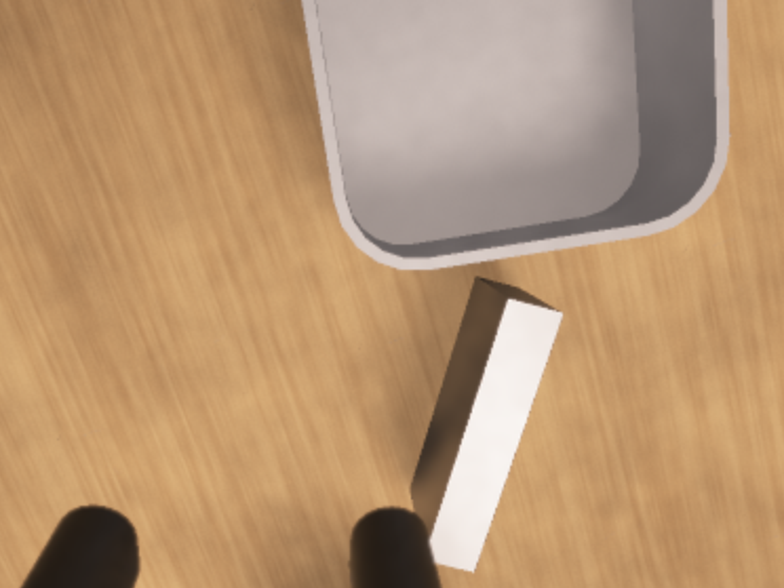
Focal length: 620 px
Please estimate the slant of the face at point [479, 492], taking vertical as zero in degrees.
90 deg

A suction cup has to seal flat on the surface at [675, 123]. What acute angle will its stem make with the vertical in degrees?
90 deg

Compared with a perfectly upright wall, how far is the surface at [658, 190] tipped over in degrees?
0 deg

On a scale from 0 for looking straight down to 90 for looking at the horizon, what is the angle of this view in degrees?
10 deg

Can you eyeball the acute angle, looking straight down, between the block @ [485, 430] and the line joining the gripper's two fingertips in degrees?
77 deg

